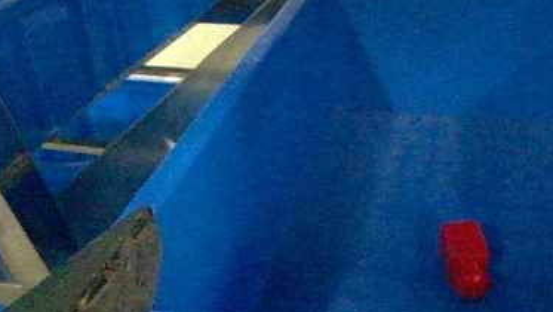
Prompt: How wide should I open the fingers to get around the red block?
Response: 3.5 centimeters

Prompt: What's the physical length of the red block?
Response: 6.0 centimeters

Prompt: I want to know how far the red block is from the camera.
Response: 45.3 centimeters

